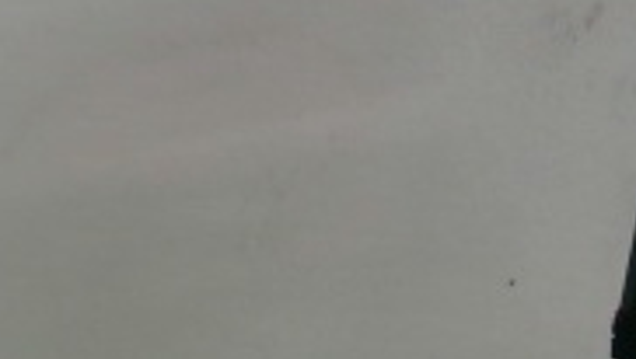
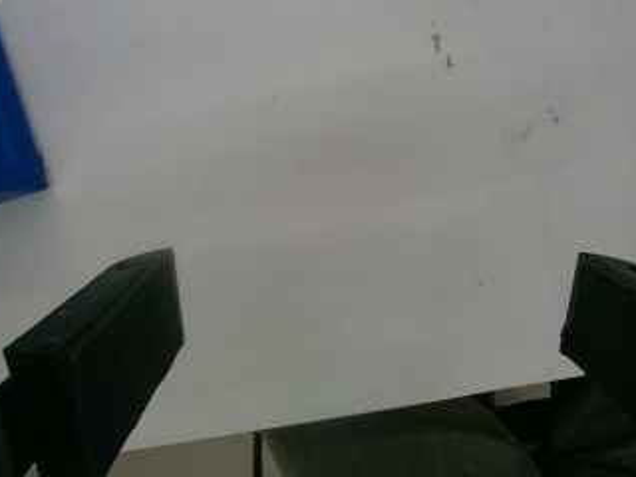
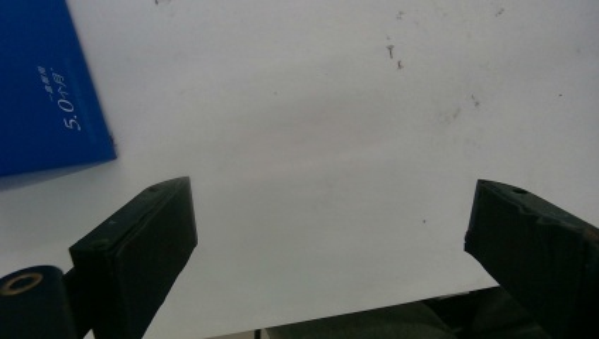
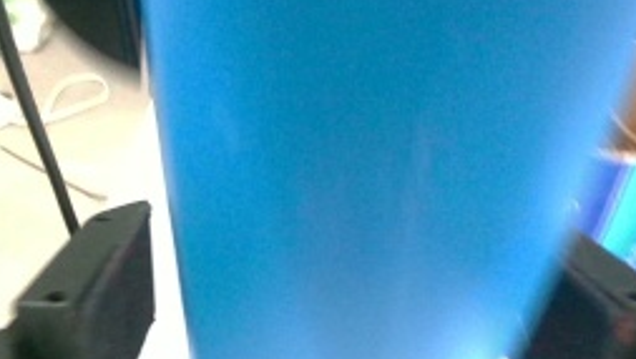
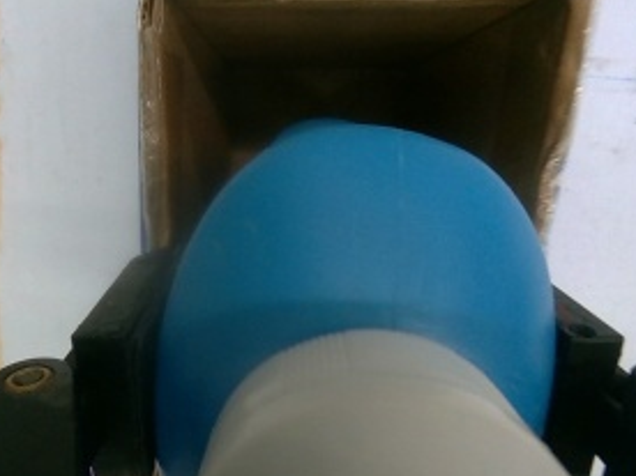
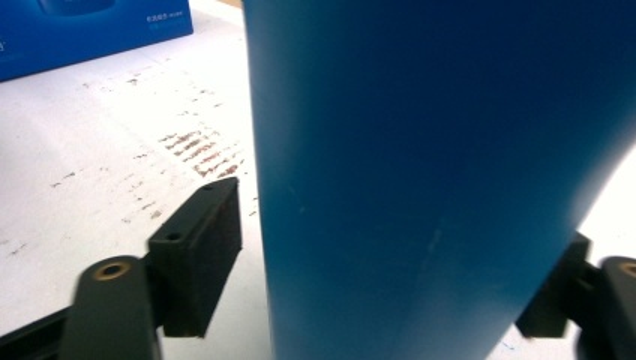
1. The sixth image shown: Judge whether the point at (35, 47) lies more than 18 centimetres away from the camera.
yes
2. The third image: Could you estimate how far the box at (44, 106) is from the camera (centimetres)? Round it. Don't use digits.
fifteen centimetres
